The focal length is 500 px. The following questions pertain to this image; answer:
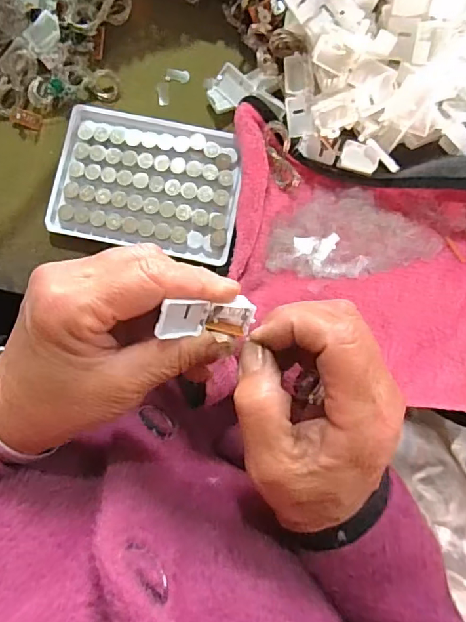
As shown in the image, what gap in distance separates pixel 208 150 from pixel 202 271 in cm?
13.8

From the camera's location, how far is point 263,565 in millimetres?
259

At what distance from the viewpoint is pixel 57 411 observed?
8.84 inches

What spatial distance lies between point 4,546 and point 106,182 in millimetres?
228

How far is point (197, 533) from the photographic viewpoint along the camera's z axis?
265mm

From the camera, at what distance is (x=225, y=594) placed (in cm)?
23.5

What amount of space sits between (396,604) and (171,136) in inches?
11.85

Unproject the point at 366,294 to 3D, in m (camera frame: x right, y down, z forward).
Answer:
(0.090, -0.012, 0.349)

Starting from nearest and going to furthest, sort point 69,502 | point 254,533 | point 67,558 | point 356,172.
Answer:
1. point 67,558
2. point 69,502
3. point 254,533
4. point 356,172

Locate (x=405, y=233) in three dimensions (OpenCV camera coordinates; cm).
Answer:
(11.9, -5.5, 35.6)

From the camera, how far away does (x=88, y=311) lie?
21.4cm

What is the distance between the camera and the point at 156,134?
343 mm

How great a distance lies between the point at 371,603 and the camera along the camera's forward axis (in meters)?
0.262

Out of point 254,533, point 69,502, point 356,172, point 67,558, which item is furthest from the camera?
point 356,172

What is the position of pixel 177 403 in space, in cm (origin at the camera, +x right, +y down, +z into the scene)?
(-4.1, 6.6, 36.9)

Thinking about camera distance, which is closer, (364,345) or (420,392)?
(364,345)

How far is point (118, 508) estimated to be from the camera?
239mm

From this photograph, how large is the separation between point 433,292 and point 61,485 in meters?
0.262

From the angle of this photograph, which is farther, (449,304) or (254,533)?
(449,304)

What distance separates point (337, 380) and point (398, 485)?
9.1 centimetres

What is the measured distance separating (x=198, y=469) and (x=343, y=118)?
0.246 meters

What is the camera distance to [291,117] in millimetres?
345
